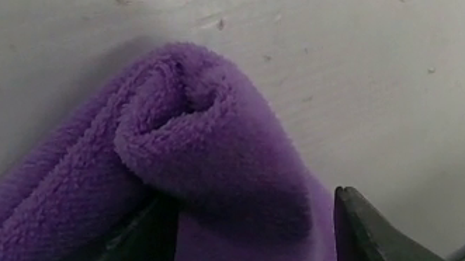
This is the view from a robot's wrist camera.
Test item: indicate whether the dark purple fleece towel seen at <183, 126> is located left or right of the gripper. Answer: Pretty sure it's left.
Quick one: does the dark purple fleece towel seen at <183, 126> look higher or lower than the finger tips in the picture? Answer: The dark purple fleece towel seen at <183, 126> is higher in the picture.
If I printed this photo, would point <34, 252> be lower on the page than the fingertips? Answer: Yes.
